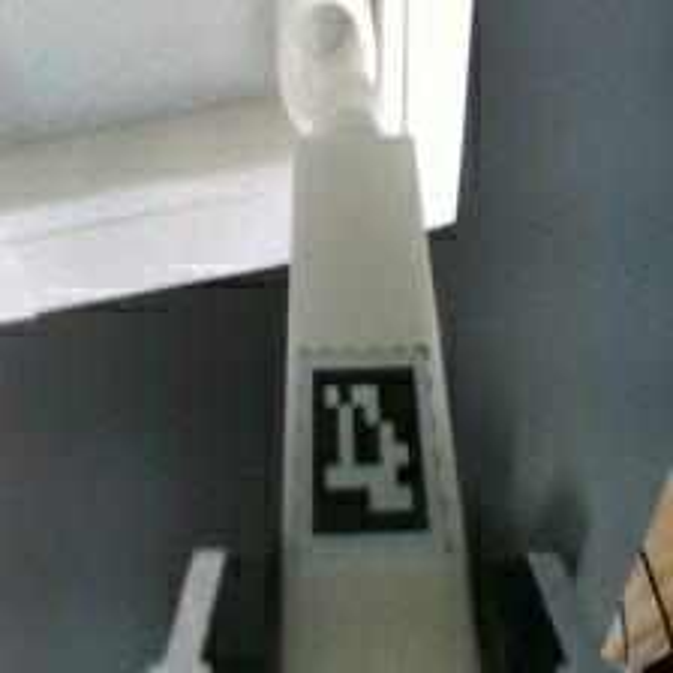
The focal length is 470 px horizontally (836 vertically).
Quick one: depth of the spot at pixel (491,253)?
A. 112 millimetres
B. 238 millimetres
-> B
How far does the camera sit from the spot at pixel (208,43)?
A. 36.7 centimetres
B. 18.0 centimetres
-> B
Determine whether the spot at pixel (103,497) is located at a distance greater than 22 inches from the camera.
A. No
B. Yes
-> A
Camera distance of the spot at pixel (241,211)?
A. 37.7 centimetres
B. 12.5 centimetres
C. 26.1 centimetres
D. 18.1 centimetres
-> D
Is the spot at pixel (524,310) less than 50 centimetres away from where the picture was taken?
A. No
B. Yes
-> B
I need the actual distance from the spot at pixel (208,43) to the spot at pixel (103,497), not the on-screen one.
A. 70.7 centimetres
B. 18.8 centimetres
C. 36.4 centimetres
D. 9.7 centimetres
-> B
